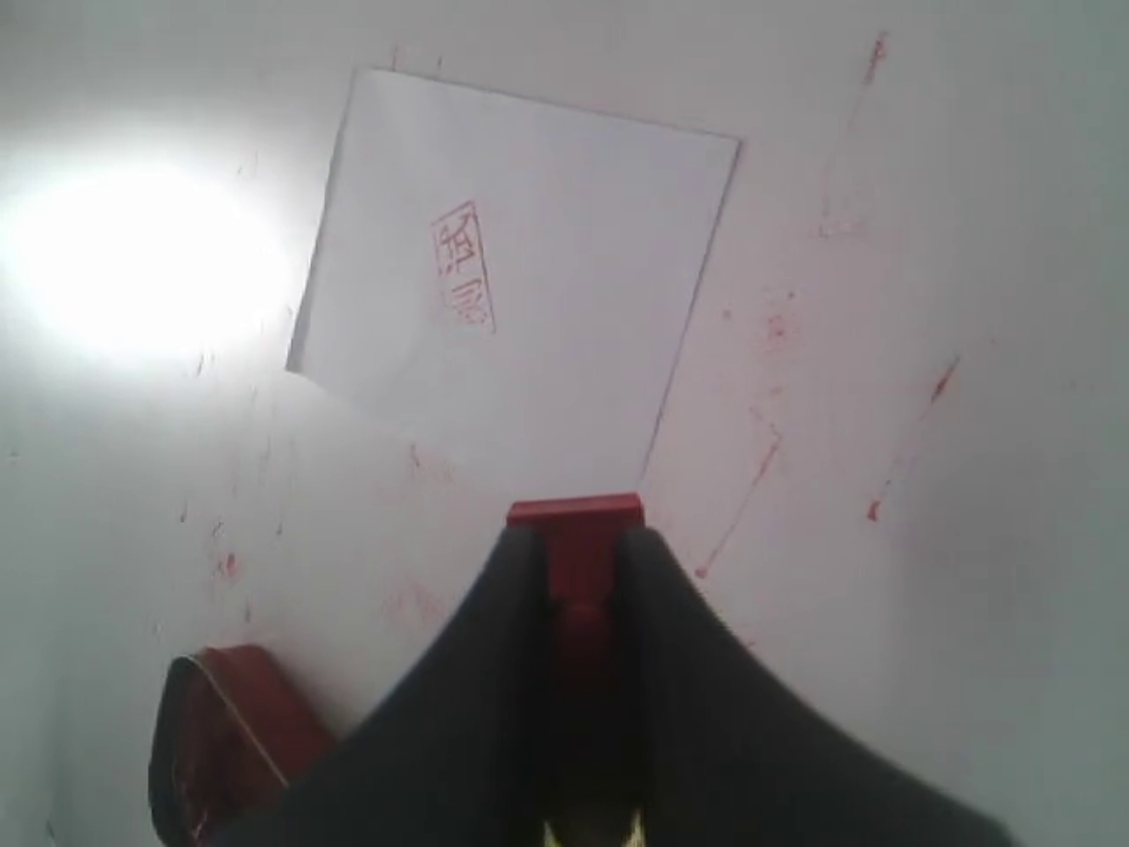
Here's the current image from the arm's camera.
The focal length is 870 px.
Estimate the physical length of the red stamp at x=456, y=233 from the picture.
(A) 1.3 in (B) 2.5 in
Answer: A
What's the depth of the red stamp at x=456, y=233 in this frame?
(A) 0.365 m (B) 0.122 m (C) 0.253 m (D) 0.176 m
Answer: C
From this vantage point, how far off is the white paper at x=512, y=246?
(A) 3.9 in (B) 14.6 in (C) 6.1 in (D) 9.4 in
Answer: D
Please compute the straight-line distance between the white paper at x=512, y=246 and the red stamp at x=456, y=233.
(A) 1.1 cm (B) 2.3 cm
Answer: B
